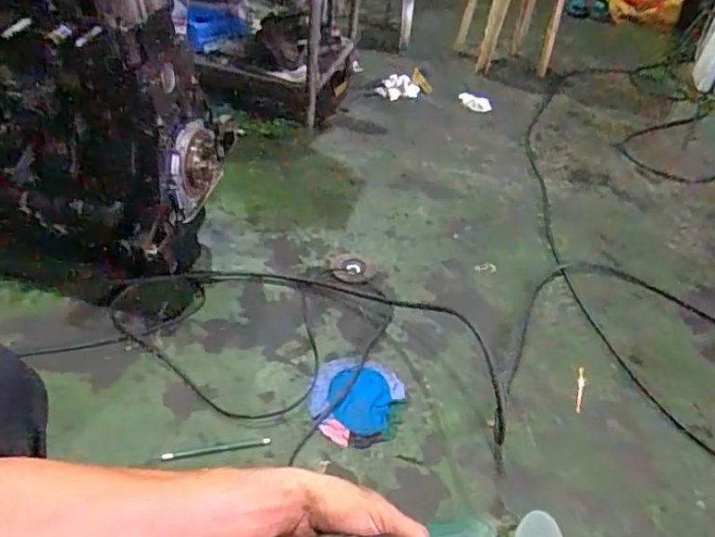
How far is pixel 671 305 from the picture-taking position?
49.93 inches

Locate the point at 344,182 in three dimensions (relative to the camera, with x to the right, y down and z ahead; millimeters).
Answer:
(-35, -233, 1557)

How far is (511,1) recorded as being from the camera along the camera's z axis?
239.8 cm

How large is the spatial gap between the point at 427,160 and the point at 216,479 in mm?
1386

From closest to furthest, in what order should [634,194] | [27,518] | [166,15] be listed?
[27,518] < [166,15] < [634,194]

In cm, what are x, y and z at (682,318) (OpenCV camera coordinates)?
(70.4, 10.7, 124.5)

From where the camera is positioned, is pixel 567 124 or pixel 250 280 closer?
pixel 250 280

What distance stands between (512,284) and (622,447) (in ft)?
1.42

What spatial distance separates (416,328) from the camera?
1114 mm

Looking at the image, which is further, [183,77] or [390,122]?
[390,122]

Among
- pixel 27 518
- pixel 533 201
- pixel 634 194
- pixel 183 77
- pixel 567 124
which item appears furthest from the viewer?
pixel 567 124

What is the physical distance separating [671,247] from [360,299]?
910mm

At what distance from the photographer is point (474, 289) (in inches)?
49.43

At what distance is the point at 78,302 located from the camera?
1070 mm

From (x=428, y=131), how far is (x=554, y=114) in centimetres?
68.7

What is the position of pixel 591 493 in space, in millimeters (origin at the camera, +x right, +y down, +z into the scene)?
(357, 343, 875)

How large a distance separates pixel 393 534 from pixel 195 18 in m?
1.78

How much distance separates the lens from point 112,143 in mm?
928

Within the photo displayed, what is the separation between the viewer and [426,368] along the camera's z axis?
3.415 ft

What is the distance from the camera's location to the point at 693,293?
1.36m

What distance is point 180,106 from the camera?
38.02 inches

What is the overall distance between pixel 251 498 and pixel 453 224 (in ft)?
3.60

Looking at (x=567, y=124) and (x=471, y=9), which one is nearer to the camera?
(x=567, y=124)
